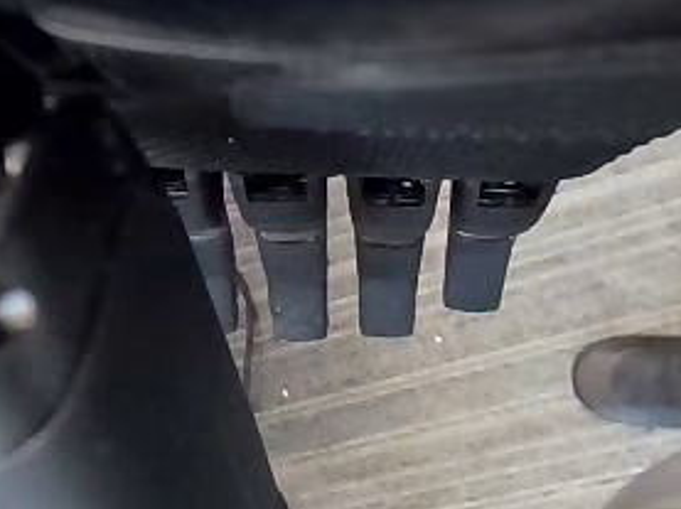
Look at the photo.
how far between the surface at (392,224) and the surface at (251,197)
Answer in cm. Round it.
3 centimeters
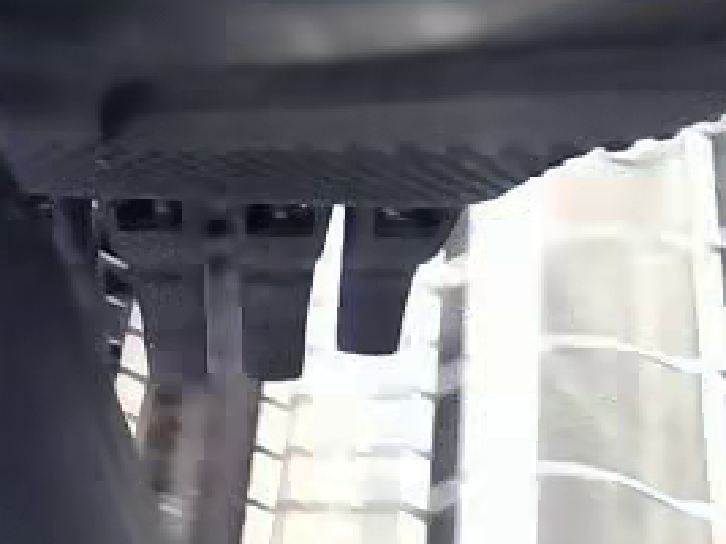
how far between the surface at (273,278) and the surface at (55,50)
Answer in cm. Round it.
8 centimeters
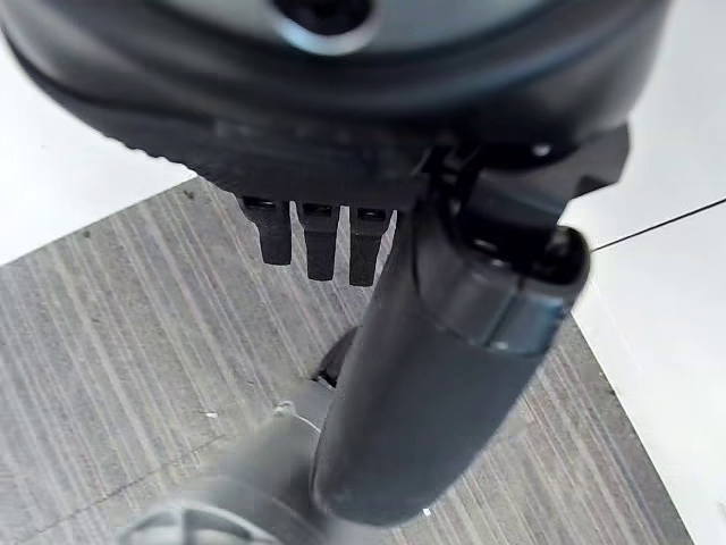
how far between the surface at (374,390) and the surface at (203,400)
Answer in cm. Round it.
59 centimeters
